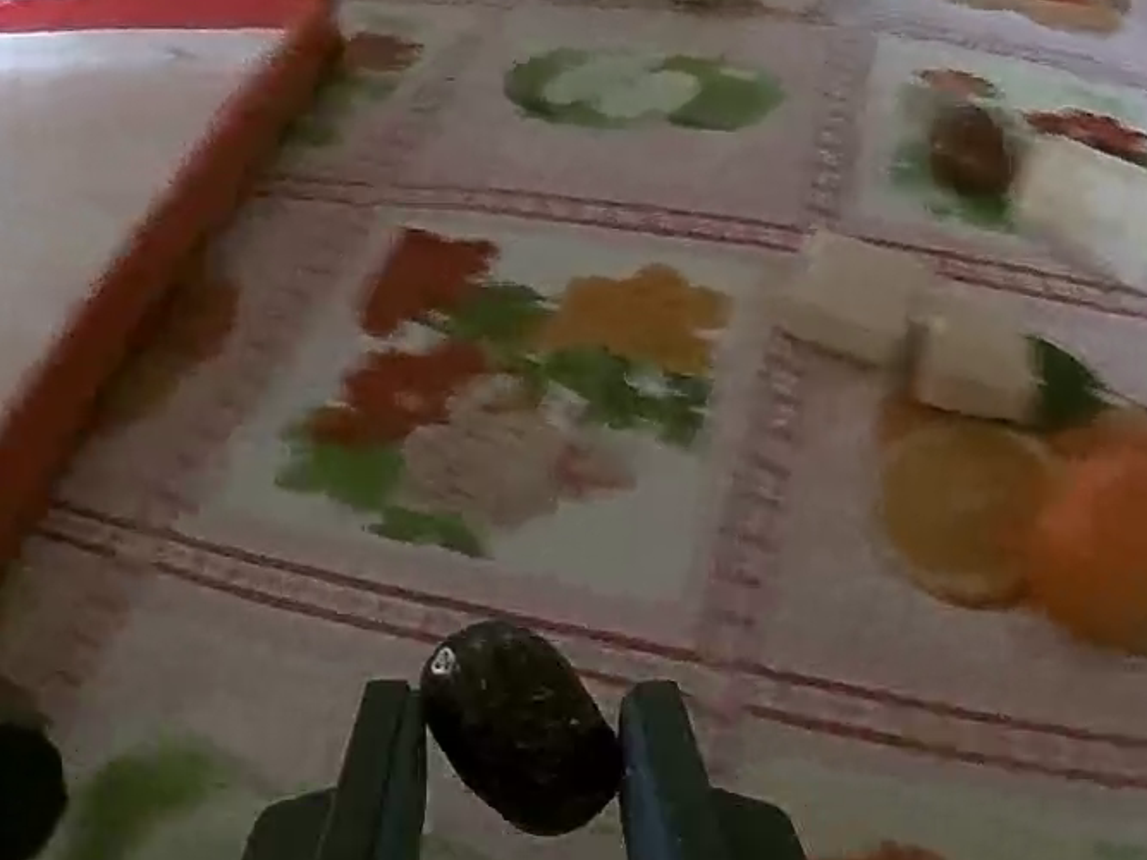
The estimate for the length of the dark date near (527, 724) is 1.1 inches.
Edge to edge, the dark date near (527, 724) spans 0.7 inches.
From the lens, the dark date near (527, 724) is about 4.7 inches away.
